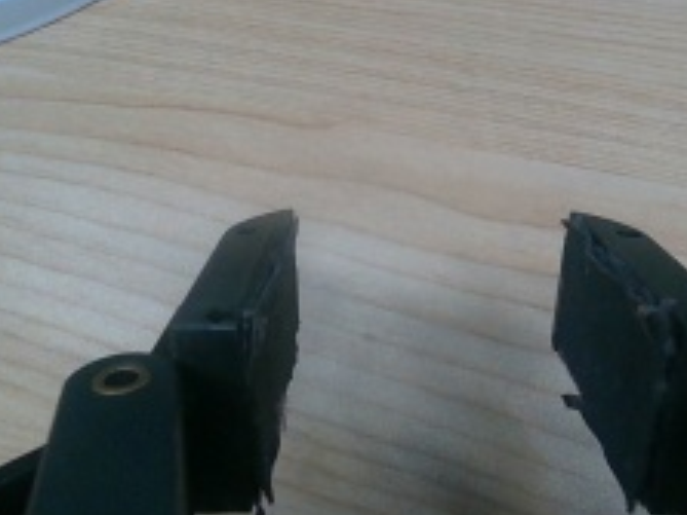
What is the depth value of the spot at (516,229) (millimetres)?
144
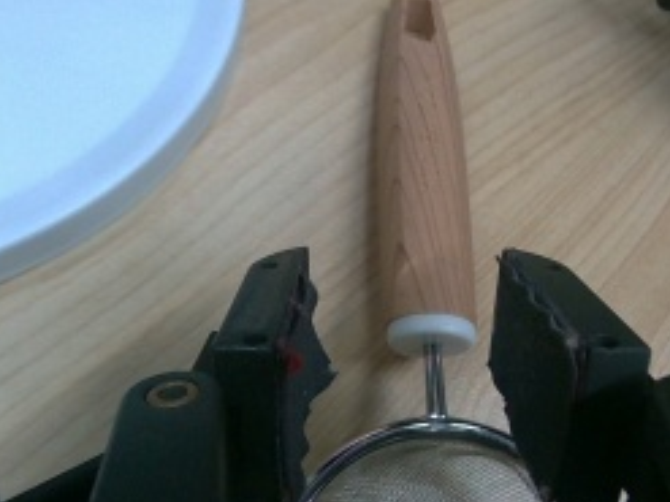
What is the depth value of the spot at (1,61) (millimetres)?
153
